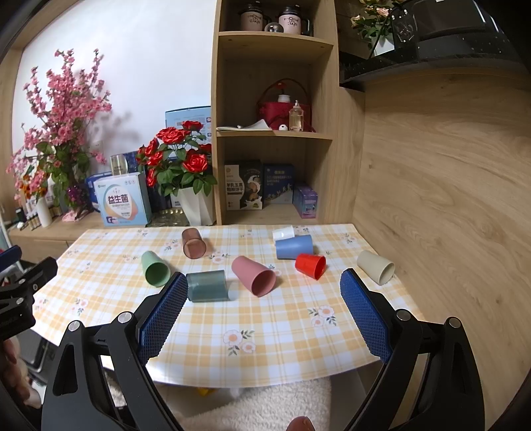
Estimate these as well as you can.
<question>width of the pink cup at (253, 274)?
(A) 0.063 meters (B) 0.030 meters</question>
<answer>A</answer>
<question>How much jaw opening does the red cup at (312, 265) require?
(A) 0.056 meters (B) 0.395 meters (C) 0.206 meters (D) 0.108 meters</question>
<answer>A</answer>
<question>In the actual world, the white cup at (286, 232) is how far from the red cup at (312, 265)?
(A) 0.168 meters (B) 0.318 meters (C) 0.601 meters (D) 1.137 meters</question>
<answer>A</answer>
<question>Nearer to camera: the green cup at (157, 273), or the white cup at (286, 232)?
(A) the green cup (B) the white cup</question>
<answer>A</answer>
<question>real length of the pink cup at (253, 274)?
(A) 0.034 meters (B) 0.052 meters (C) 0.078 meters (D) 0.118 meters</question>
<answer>D</answer>
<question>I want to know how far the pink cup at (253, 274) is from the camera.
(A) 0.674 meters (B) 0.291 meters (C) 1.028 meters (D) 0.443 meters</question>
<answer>D</answer>
